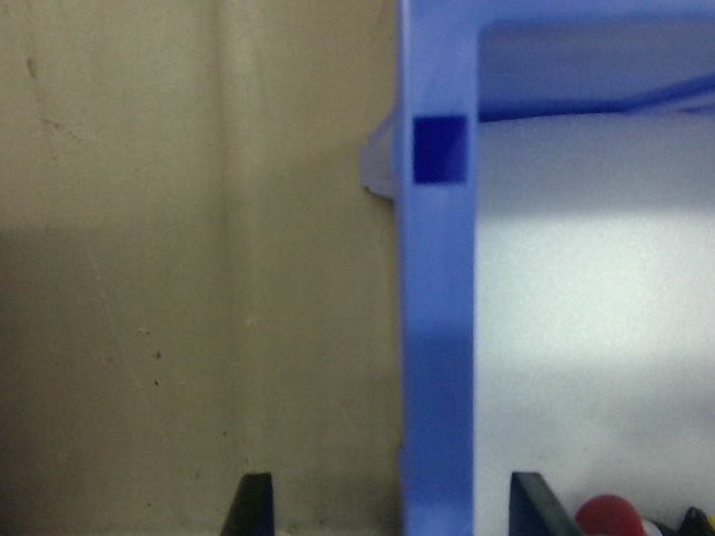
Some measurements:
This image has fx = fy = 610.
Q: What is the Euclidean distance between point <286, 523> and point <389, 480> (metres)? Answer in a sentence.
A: The segment joining point <286, 523> and point <389, 480> has a length of 0.044 metres.
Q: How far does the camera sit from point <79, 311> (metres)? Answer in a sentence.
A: Judging by eye, point <79, 311> is 0.222 metres from the camera.
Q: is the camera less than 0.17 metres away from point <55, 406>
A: No.
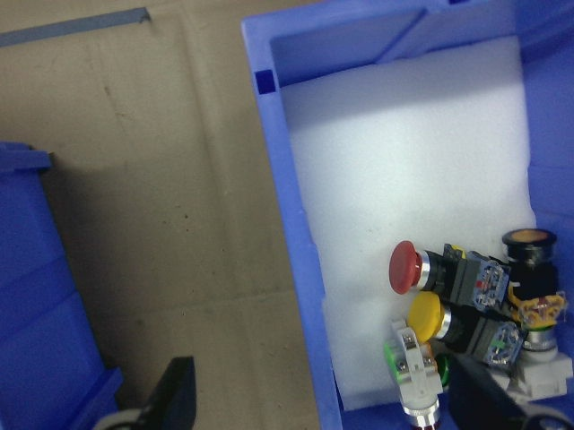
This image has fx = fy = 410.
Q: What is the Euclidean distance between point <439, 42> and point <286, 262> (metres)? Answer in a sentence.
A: The segment joining point <439, 42> and point <286, 262> has a length of 0.191 metres.
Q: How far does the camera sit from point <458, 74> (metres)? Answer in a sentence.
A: Judging by eye, point <458, 74> is 0.303 metres from the camera.
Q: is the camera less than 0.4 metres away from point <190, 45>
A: Yes.
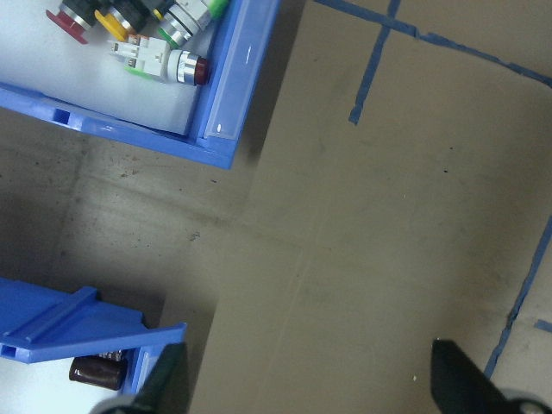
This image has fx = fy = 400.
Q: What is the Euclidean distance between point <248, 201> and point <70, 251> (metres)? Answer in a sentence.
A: The segment joining point <248, 201> and point <70, 251> has a length of 0.189 metres.
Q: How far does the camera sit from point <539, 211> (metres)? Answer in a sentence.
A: Judging by eye, point <539, 211> is 0.406 metres from the camera.
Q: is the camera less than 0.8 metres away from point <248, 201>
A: Yes.
